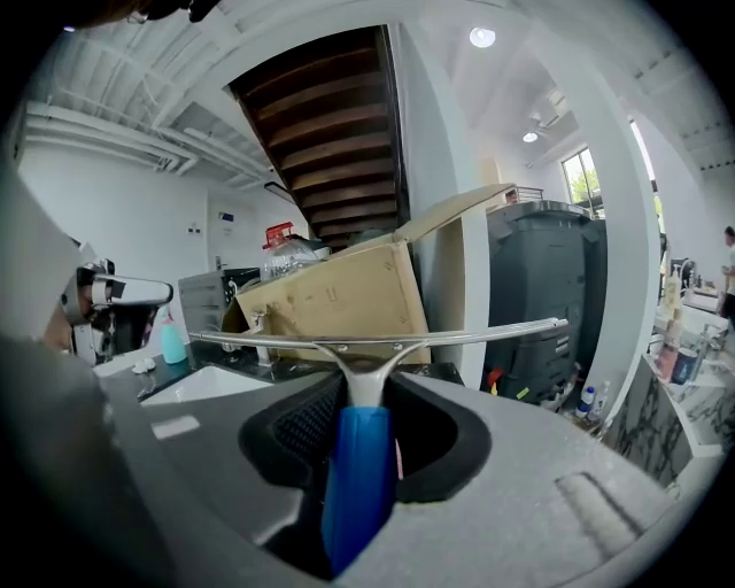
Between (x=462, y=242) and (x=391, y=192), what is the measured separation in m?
1.511

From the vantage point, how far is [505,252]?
59.1 cm

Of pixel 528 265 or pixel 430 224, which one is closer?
pixel 430 224

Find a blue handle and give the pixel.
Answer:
(358, 484)

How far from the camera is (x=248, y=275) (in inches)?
29.95

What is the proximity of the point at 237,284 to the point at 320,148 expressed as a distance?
1494mm

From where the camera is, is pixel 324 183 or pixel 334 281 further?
pixel 324 183

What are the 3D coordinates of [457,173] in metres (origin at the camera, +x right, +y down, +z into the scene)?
(0.310, -0.402, 0.494)

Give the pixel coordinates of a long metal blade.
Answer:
(378,339)

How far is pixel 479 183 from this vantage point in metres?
0.480

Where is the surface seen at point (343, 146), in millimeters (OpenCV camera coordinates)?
(-220, -1331, 1326)

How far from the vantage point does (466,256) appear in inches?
20.69

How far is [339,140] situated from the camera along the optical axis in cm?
131.6

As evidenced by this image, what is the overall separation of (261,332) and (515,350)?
921 mm

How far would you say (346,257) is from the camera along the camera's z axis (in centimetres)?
34.9

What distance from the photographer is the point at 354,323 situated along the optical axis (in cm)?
39.2

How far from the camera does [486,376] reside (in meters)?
0.671

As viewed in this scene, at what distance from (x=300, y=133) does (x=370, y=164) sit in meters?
0.724

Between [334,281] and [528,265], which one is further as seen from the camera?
[528,265]
